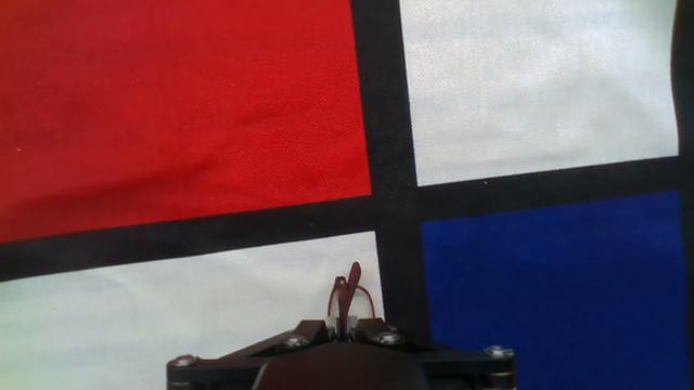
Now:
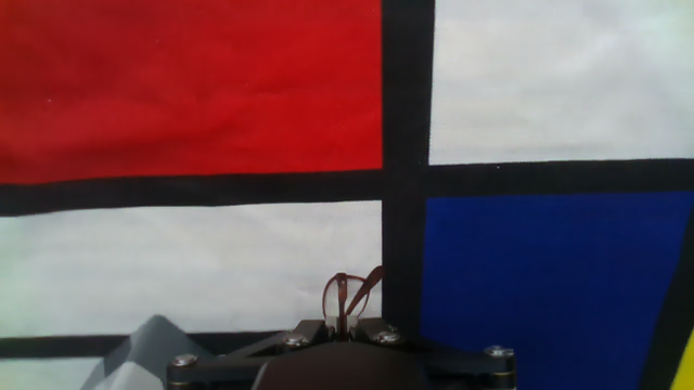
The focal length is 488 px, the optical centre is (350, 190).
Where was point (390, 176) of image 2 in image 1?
[381, 202]
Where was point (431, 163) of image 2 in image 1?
[419, 184]
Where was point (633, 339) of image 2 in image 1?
[671, 374]
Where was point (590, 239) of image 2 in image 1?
[595, 255]
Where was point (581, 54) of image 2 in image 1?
[541, 66]
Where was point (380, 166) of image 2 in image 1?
[368, 192]
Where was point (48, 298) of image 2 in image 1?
out of view
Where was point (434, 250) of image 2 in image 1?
[437, 285]
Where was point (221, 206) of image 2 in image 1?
[202, 254]
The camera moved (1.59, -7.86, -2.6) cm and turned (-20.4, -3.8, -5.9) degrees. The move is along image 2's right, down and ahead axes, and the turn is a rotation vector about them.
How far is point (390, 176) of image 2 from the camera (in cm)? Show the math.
Same point in image 1: (381, 202)
Lens distortion: small
Without the rotation = (381, 202) rotated by (20.4, 3.8, 5.9) degrees = (425, 27)
Parallax in y = 27 - 176 = -149 px
Pixels from centre = 27 - 190 = -163 px
Depth = (focal length * move down - pixels from centre * move ahead) / parallax = (488 * (-7.86) - (-163) * (-2.6)) / (-149) = (-3835.68 - 423.8) / (-149) = -4259.48 / (-149) = 28.6 cm
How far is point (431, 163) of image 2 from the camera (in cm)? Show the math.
Same point in image 1: (419, 184)
Lens distortion: small
Without the rotation = (419, 184) rotated by (20.4, 3.8, 5.9) degrees = (468, 11)
Parallax in y = 11 - 163 = -152 px
Pixels from centre = 11 - 190 = -179 px
Depth = (focal length * move down - pixels from centre * move ahead) / parallax = (488 * (-7.86) - (-179) * (-2.6)) / (-152) = (-3835.68 - 465.4) / (-152) = -4301.08 / (-152) = 28.3 cm
